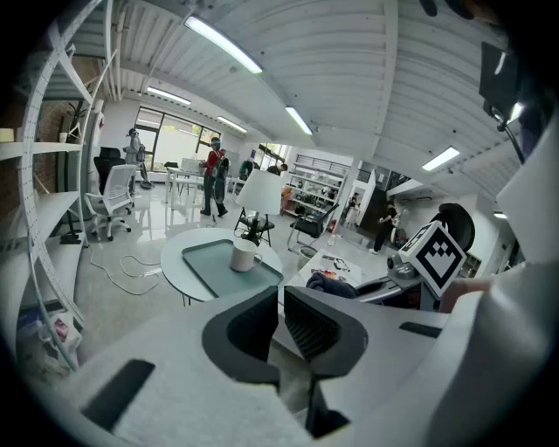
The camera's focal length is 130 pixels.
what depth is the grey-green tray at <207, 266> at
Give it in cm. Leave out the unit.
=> 40.3
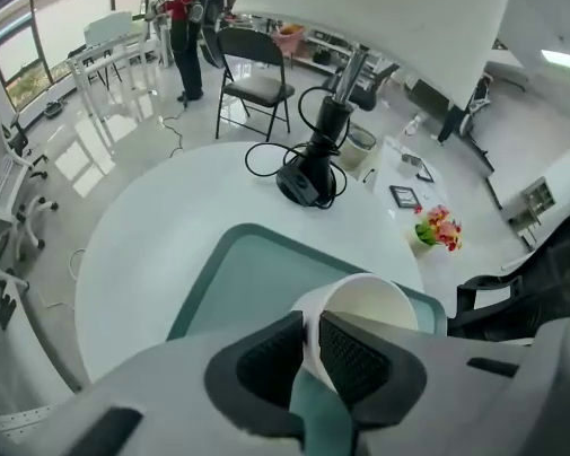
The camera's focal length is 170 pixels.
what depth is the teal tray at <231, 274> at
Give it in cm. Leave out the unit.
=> 18.3
